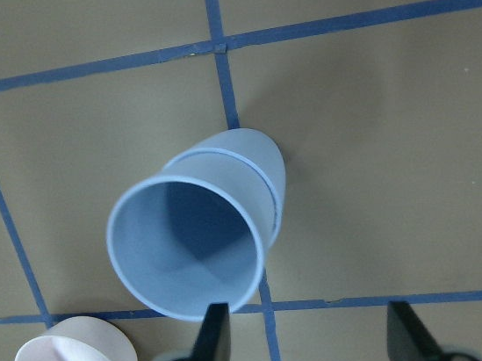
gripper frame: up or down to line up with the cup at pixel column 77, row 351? down
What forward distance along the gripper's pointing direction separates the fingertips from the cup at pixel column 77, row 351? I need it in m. 0.256 m
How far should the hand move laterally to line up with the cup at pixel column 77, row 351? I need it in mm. left: 228 mm
